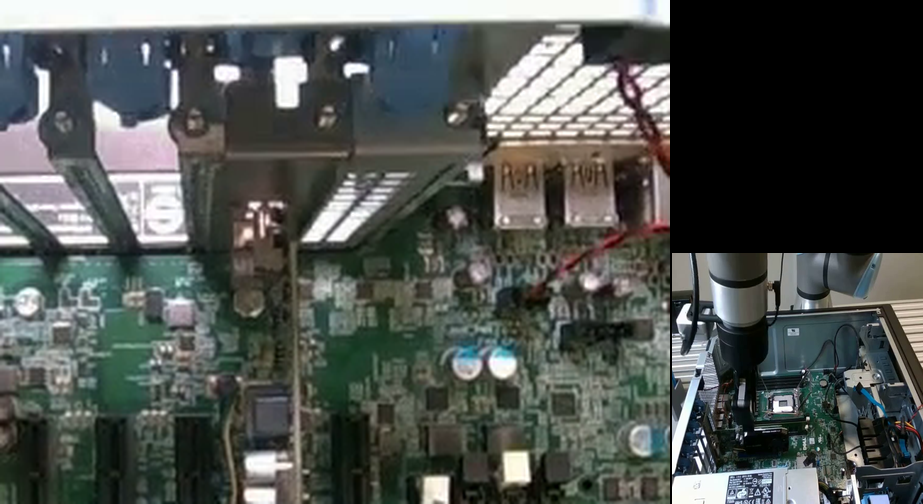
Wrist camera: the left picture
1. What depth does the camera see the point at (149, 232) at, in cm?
Estimated at 24.3 centimetres.
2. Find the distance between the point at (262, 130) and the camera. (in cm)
I'd estimate 15.0 centimetres.
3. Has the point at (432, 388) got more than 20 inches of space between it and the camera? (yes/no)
no
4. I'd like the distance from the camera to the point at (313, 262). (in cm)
I'd estimate 26.0 centimetres.
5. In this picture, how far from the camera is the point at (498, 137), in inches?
Estimated at 9.1 inches.
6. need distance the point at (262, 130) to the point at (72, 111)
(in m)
roughly 0.030 metres
